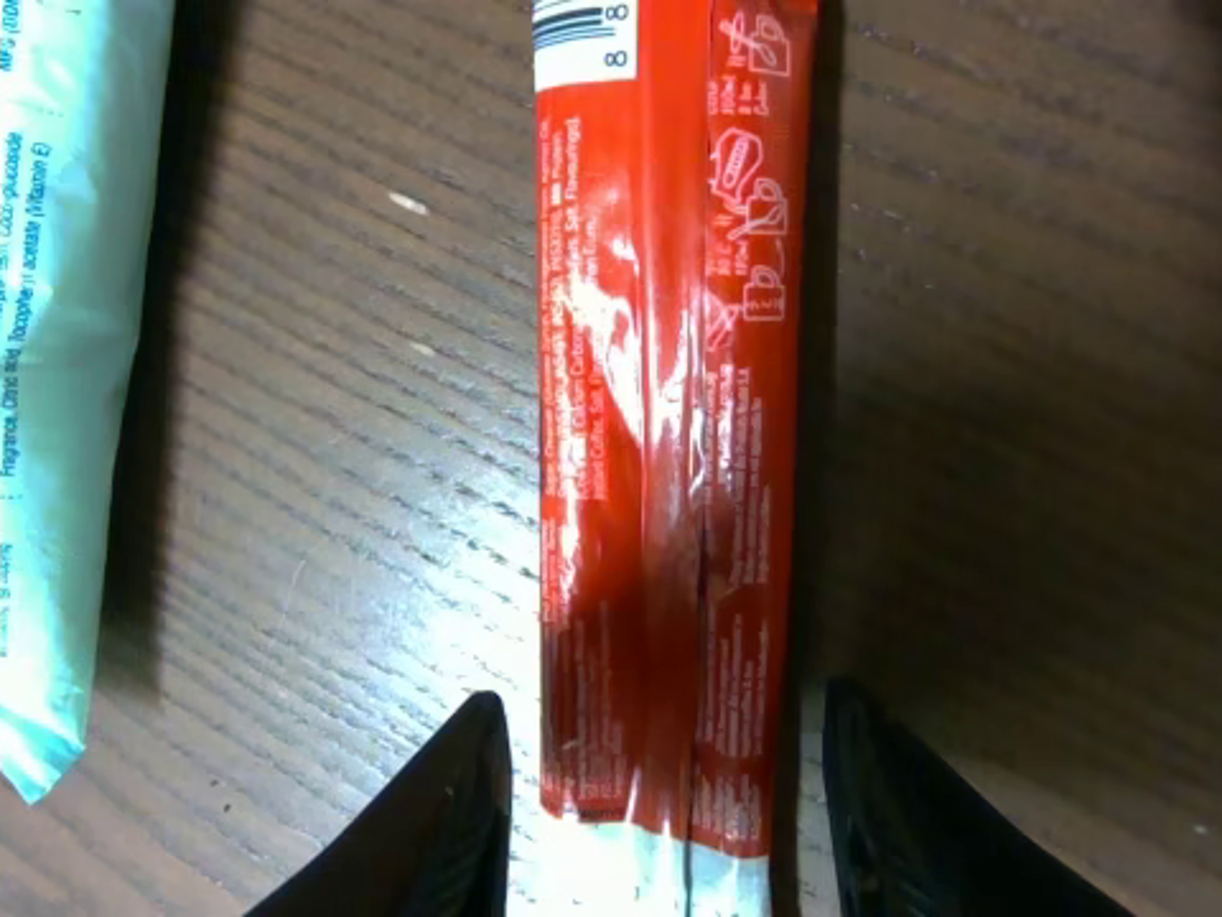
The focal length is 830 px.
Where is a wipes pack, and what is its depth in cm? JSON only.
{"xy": [1, 90], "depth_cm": 8.7}
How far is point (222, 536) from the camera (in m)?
0.116
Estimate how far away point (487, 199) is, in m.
0.099
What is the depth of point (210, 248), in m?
0.109
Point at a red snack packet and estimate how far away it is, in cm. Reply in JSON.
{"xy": [673, 85], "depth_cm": 7.8}
